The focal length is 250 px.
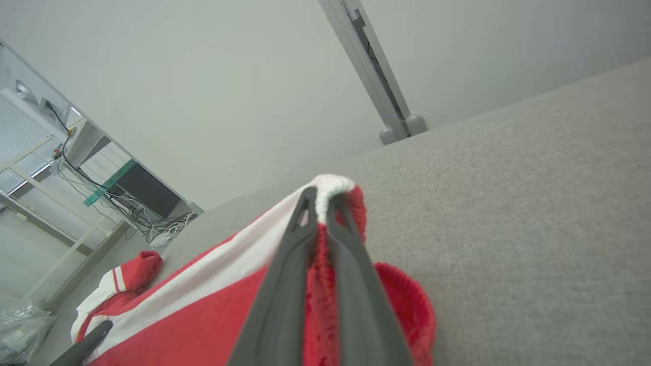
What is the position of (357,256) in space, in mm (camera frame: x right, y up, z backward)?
(9, -21, -68)

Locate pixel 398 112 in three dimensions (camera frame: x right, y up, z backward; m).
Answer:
(0.184, 0.164, -0.602)

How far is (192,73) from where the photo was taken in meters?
0.662

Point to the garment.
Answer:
[203,310]

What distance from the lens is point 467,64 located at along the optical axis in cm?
49.1

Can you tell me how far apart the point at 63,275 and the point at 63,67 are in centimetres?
227.3

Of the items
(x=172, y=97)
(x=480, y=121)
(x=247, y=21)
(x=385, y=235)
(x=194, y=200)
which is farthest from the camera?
(x=194, y=200)

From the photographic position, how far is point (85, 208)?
7.377ft

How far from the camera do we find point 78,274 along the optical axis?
83.15 inches

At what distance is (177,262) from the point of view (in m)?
0.431

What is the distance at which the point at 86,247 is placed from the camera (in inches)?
87.11

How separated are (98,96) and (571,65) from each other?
128.6 centimetres

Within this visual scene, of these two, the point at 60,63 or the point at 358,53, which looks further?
the point at 60,63

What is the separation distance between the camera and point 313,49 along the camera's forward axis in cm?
54.2

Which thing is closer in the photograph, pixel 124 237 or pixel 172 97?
pixel 172 97

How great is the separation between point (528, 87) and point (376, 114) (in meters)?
0.312

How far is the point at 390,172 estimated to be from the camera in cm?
28.3

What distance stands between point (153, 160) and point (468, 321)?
113.8 centimetres
